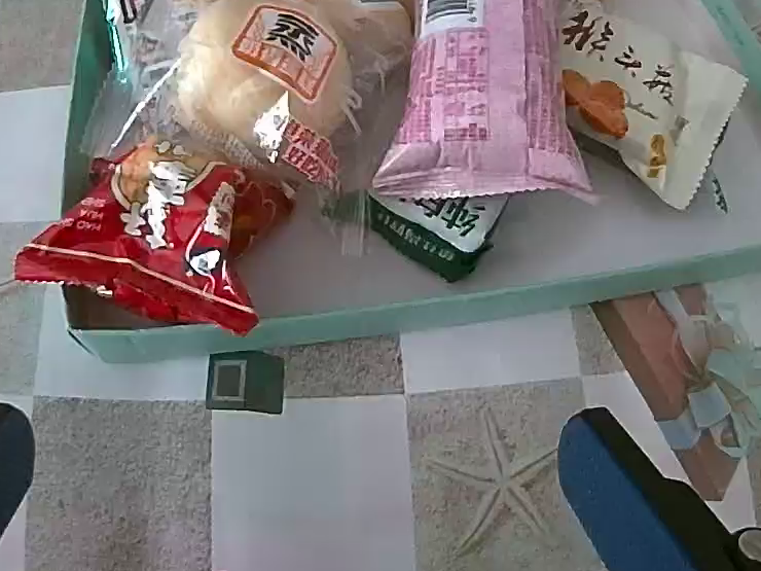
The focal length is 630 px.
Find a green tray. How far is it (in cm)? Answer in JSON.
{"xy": [111, 345], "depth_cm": 18.8}
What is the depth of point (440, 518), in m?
0.177
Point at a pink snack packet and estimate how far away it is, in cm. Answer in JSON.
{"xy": [482, 127], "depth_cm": 17.1}
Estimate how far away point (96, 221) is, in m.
0.173
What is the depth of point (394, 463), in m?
0.186
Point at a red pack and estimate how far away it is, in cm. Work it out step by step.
Pixel: (162, 228)
Endpoints: (131, 309), (179, 144)
Size in the image = sqrt((179 - 131)^2 + (309 - 144)^2) = 172 px
Actual size: about 4.8 cm
Depth = focal length * actual size / size in the image = 630 * 4.8 / 172 = 17.6 cm
